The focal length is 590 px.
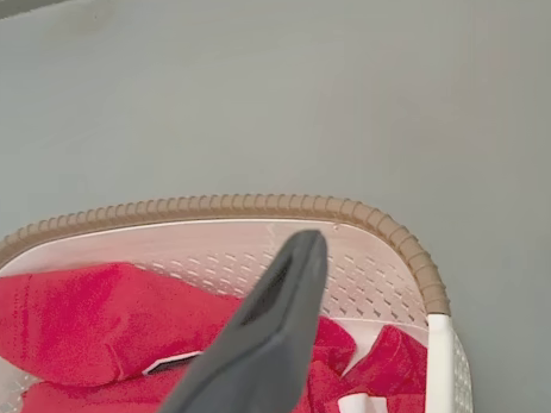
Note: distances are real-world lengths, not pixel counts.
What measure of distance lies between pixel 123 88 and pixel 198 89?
9.0cm

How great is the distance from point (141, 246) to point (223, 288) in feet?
0.176

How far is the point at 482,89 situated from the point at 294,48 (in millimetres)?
180

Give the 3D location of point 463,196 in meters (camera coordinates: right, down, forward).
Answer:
(0.126, -0.006, 0.379)

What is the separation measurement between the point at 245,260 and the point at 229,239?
2.1 cm

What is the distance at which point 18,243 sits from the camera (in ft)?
1.144

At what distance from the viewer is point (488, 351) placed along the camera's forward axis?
0.325m

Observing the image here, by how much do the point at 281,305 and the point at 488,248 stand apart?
0.971 feet

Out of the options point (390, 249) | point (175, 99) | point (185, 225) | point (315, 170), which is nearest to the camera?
point (390, 249)

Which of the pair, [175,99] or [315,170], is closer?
[315,170]

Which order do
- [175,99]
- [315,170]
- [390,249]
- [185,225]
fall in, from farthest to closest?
[175,99], [315,170], [185,225], [390,249]

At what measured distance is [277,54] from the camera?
0.524 m

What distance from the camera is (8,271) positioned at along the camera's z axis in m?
0.358

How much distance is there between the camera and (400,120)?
43.2cm

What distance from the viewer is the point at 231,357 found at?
83mm

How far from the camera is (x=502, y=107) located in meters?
0.392

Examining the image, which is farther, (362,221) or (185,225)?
(185,225)

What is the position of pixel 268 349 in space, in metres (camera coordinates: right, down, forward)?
(-0.001, 0.020, 0.084)

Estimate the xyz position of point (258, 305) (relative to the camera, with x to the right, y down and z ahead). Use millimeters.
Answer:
(-2, 15, 93)

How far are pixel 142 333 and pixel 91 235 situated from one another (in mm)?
59

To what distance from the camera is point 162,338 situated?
1.114 feet

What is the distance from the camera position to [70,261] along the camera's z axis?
0.356m
